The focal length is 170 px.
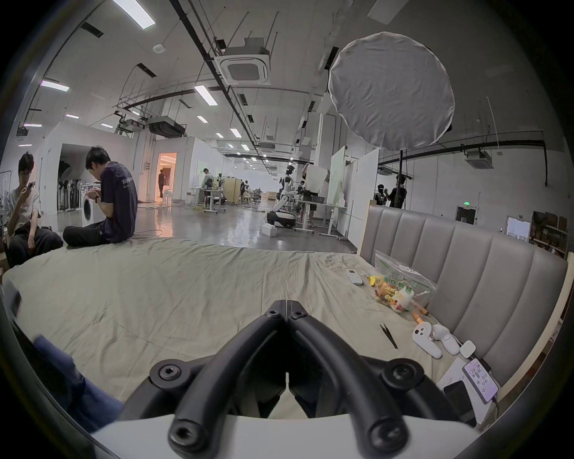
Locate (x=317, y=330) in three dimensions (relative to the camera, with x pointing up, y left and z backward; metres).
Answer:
(-0.049, -0.014, -0.072)

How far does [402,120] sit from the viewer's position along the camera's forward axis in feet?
2.454

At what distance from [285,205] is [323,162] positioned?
97.46 inches

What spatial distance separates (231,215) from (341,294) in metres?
4.762

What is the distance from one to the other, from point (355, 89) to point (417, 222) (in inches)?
34.88

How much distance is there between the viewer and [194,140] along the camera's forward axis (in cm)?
563.1

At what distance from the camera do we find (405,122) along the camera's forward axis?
0.742 m

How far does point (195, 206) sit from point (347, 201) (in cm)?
504.2

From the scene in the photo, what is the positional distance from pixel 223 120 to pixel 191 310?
25.801 ft

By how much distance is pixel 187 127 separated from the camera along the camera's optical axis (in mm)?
5613

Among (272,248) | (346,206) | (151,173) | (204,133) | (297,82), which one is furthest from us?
(204,133)

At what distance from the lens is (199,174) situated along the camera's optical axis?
20.599 ft

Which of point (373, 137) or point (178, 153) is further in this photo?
point (178, 153)

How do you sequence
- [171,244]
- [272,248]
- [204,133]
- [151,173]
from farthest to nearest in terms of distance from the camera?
1. [204,133]
2. [151,173]
3. [272,248]
4. [171,244]

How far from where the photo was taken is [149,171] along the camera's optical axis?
5.426m

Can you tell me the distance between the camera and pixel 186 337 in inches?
11.82

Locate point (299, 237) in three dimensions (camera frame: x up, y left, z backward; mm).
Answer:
(-147, -248, -3399)

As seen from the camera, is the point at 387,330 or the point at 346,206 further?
the point at 346,206

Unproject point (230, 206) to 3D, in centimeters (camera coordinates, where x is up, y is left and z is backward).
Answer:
(92.7, 224.1, -643.2)

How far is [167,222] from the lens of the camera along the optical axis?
3356 millimetres

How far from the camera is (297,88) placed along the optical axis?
466.8 centimetres

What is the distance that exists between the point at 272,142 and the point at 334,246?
5.947 m

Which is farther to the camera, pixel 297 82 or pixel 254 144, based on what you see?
pixel 254 144
